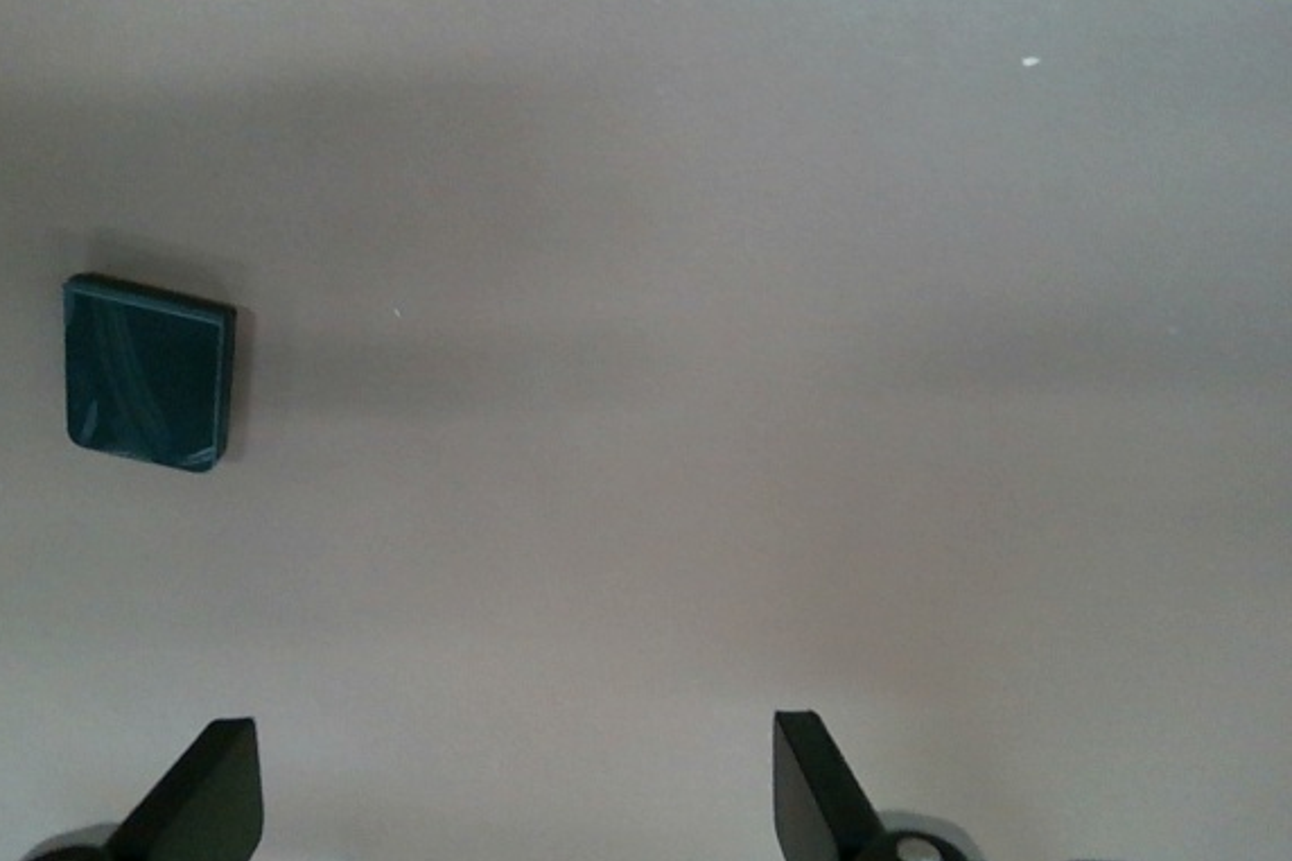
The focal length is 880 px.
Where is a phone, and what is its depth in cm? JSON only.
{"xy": [152, 371], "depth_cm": 39.4}
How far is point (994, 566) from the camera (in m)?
0.432
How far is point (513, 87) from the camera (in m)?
0.348
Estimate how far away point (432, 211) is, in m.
0.372
